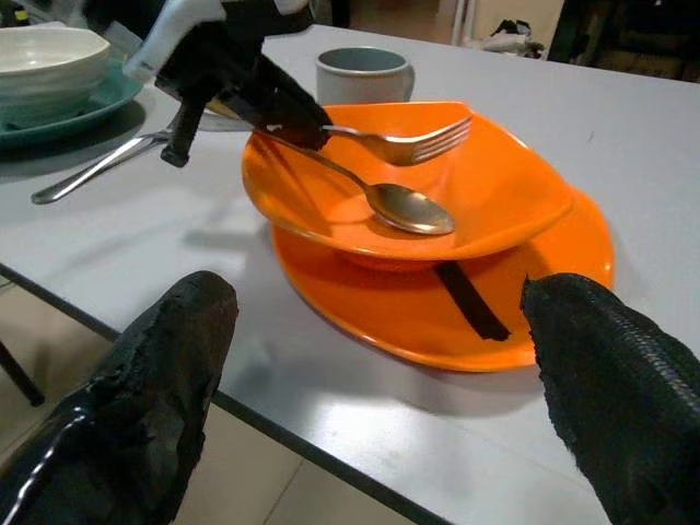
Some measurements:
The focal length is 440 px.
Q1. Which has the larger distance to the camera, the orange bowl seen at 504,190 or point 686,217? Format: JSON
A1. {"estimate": "point 686,217"}

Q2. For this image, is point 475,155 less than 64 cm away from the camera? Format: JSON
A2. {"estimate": true}

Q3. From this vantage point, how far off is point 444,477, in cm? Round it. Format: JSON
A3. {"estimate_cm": 18}

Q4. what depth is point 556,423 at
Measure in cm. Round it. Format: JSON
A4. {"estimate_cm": 9}

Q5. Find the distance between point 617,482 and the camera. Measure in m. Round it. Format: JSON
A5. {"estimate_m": 0.07}

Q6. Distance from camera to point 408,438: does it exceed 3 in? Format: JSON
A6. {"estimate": true}

